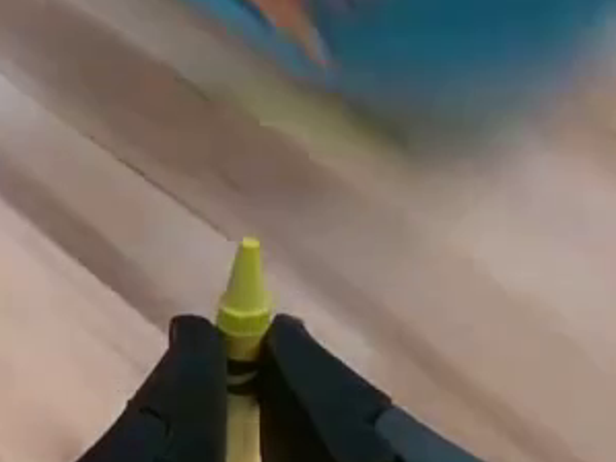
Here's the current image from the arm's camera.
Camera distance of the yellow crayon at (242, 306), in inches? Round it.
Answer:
The distance between the lens and the yellow crayon at (242, 306) is 4 inches.
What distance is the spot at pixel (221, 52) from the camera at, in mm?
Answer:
In this image, the depth of the spot at pixel (221, 52) is roughly 271 millimeters.
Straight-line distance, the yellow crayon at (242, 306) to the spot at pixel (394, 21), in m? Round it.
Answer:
The real-world distance between the yellow crayon at (242, 306) and the spot at pixel (394, 21) is approximately 0.19 meters.
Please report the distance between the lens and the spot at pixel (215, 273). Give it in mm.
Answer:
The camera sees the spot at pixel (215, 273) at a depth of 258 millimeters.
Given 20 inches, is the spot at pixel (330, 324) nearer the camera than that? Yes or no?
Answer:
Yes
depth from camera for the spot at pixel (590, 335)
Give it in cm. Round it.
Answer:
The estimated depth of the spot at pixel (590, 335) from the camera is 23 centimeters.
